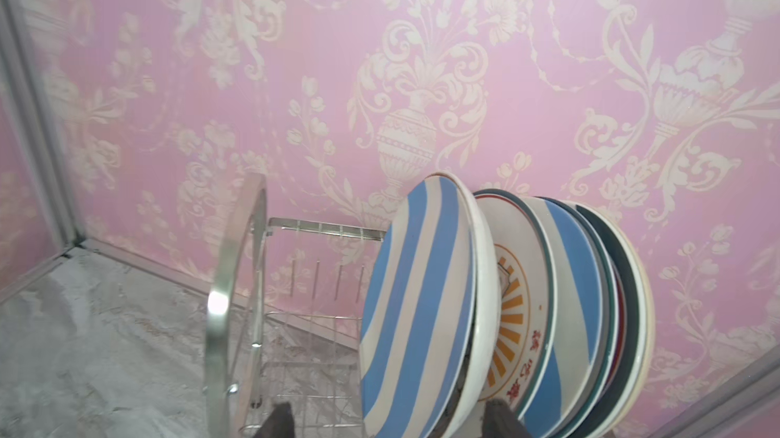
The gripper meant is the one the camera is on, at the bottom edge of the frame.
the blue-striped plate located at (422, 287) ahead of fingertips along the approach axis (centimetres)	16
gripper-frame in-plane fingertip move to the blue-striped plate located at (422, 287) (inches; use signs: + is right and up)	[1, -3]
